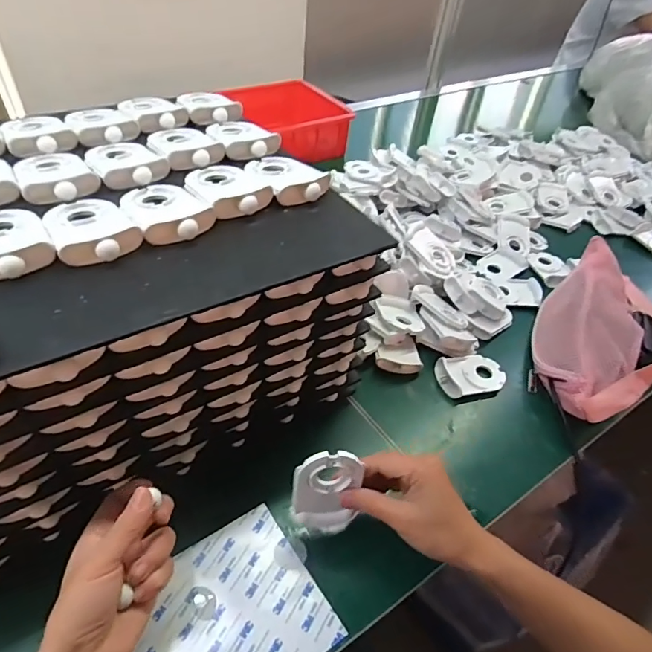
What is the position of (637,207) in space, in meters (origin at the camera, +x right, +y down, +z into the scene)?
(0.613, -0.229, 0.949)

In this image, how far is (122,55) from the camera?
124.9cm

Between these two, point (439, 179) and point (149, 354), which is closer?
point (149, 354)

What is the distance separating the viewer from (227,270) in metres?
0.349

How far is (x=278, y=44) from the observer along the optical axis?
138.0cm

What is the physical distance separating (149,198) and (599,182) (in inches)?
36.28

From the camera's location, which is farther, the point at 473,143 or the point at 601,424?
the point at 473,143

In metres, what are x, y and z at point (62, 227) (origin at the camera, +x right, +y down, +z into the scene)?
(-0.197, -0.072, 0.354)

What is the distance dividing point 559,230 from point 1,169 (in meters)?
0.854

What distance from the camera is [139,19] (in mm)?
1223

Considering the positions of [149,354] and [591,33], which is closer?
[149,354]

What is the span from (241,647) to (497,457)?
0.323 m

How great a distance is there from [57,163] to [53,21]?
3.269 ft

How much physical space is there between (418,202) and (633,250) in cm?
39.9

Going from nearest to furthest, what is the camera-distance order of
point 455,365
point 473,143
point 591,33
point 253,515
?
1. point 253,515
2. point 455,365
3. point 473,143
4. point 591,33

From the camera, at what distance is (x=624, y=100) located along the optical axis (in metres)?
1.230

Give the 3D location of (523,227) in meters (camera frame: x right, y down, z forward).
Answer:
(0.341, -0.167, 0.828)

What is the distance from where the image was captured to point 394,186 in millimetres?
847

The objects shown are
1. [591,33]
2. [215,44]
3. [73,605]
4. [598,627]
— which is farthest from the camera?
[591,33]

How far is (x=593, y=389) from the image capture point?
51.9 cm

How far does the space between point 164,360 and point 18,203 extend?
184 millimetres

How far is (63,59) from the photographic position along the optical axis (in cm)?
118.2

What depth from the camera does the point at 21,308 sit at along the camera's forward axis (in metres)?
0.300
